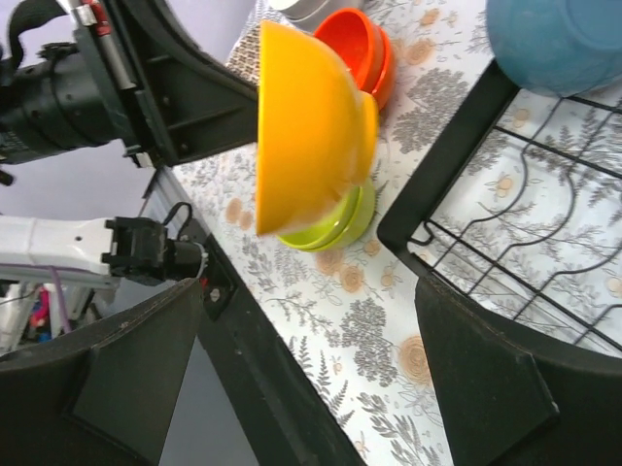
What's the fingertip-to-target distance if the target is the blue bowl at (x=558, y=48)? -> 21.1 cm
How far ahead of your fingertips is the orange bowl at (x=385, y=84), counting only the way the gripper faces? -> 26.3 cm
Pick whichever of the yellow bowl at (x=318, y=121) and the white bowl at (x=307, y=23) is closer to the fingertips. -> The yellow bowl
Work out how far left or right the dish rack at (x=503, y=222) is from the claw. -> Right by 15.5 cm
gripper axis vs the orange bowl at (x=385, y=84): inside 5 cm? True or false? -> False
